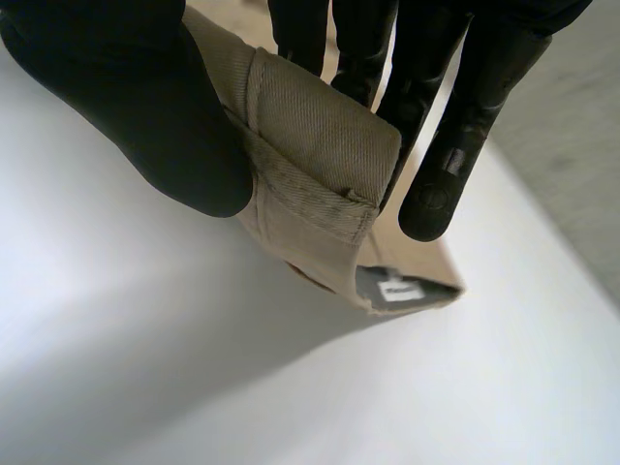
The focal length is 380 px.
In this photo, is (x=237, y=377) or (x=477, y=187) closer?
(x=237, y=377)

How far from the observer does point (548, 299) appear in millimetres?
507

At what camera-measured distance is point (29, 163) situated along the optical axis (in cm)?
23.7

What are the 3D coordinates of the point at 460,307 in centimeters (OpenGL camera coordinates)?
(15.9, -8.1, -39.2)

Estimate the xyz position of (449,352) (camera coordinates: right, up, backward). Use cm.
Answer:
(13.1, -11.2, -34.7)

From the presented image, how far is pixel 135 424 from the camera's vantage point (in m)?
0.19

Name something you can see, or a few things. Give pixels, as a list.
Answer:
- small label (397,289)

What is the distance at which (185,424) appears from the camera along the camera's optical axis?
0.671 ft

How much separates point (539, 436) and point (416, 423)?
159mm

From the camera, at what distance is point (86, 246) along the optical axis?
0.23m

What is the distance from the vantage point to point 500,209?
0.58 m

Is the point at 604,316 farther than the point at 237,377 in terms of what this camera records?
Yes

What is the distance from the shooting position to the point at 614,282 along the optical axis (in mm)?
615

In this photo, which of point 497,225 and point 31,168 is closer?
point 31,168

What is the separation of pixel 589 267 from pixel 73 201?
29.19 inches

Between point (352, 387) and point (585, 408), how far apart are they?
12.86 inches

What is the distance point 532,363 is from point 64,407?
0.43 meters

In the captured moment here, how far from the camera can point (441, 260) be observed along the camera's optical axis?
1.361 ft
